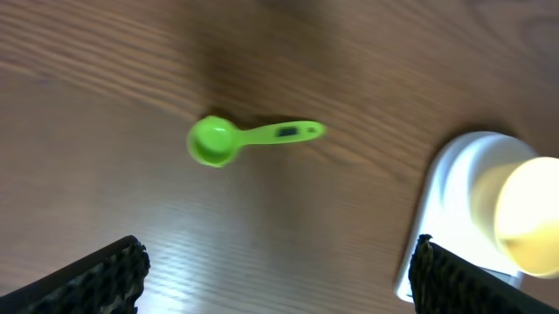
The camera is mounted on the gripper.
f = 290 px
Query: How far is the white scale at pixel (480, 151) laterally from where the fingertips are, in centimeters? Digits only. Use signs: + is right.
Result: 22.1
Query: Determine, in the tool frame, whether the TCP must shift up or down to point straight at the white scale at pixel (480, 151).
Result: down
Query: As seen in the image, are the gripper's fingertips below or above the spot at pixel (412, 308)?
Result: above
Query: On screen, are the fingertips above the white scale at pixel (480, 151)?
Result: no
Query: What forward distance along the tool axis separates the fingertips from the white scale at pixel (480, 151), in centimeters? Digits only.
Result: 21.4
